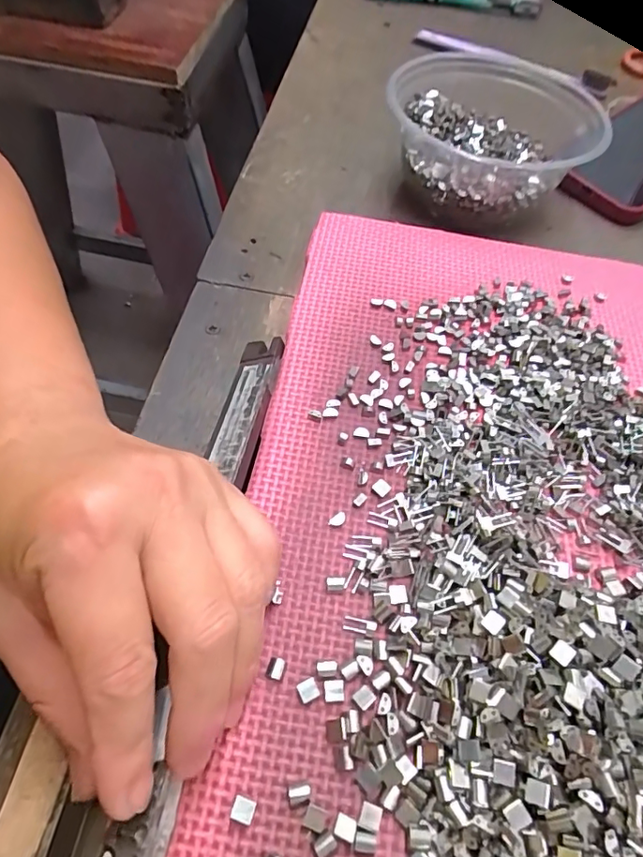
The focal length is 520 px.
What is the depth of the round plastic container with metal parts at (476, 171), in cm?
36.0
